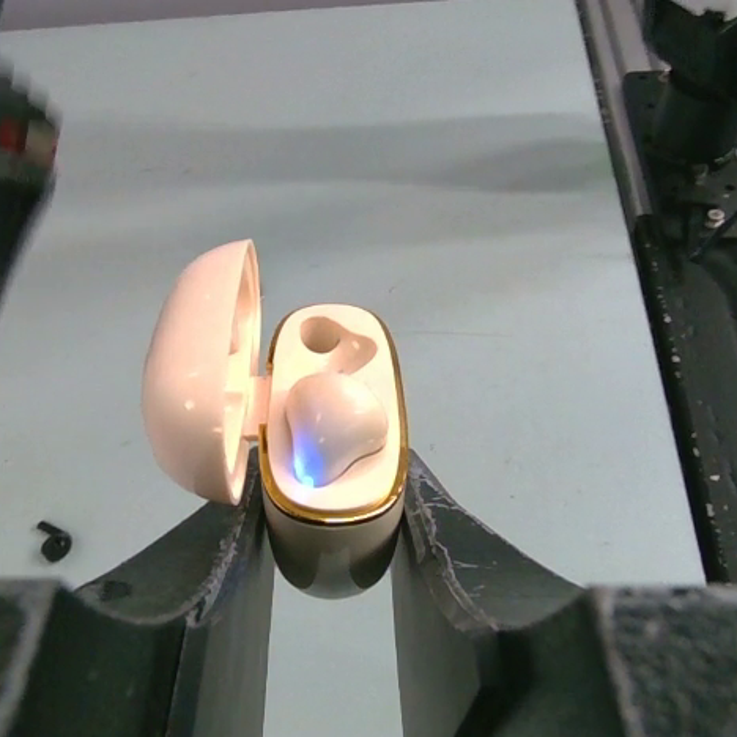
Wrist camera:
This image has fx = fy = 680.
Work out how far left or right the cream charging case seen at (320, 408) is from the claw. Left 0.2 centimeters
